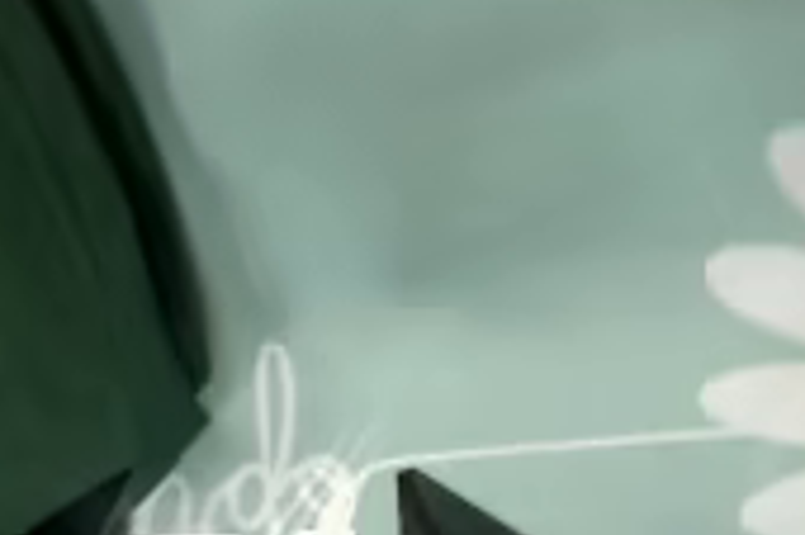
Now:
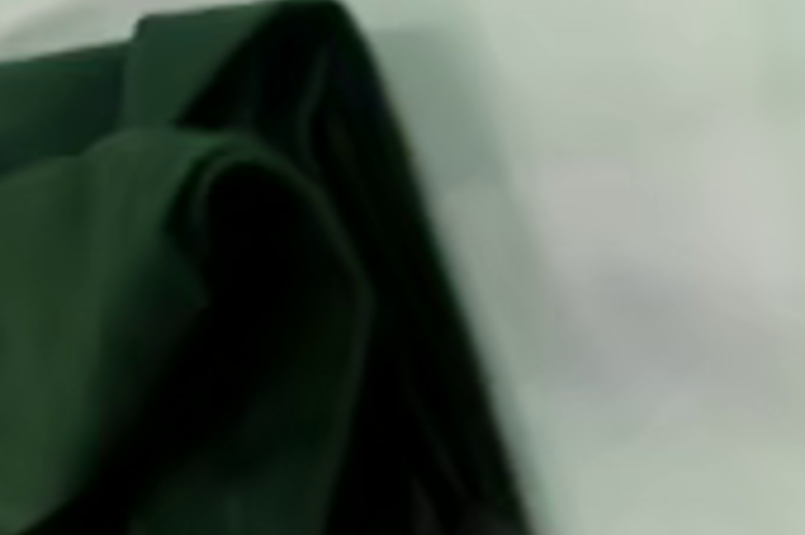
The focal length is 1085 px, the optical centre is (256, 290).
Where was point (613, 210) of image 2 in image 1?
out of view
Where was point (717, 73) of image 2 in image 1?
out of view
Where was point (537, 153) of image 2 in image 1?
out of view
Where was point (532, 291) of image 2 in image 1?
out of view
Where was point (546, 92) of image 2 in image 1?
out of view
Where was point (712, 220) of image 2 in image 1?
out of view
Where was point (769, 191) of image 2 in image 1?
out of view
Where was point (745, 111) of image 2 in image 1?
out of view
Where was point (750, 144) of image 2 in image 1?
out of view
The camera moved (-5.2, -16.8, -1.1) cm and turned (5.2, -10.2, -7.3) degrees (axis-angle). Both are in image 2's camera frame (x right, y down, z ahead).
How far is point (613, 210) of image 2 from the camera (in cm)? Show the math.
In image 1: out of view, so can't triangulate
Depth by eye ≈ 17.4 cm
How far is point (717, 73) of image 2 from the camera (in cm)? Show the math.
In image 1: out of view, so can't triangulate
Depth by eye ≈ 15.8 cm
